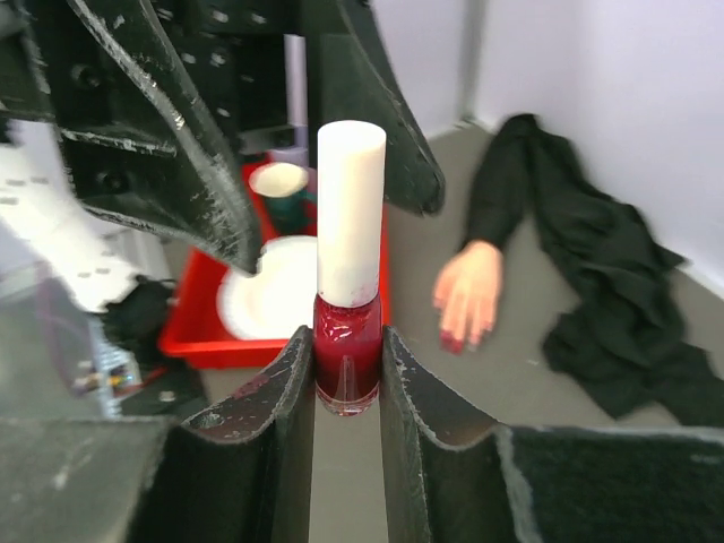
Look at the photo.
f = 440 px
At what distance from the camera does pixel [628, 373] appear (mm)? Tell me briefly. Depth: 532 millimeters.
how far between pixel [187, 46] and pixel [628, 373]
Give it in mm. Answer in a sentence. That's roughly 576 millimeters.
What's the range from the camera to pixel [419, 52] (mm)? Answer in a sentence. It's about 891 millimeters away.
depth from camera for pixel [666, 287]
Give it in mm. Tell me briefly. 604 millimeters.
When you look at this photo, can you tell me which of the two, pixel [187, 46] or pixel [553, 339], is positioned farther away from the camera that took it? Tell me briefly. Pixel [553, 339], by depth.
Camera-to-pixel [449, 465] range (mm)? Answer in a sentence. I'd estimate 51 millimeters.
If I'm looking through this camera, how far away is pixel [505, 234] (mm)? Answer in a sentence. It's about 708 millimeters away.
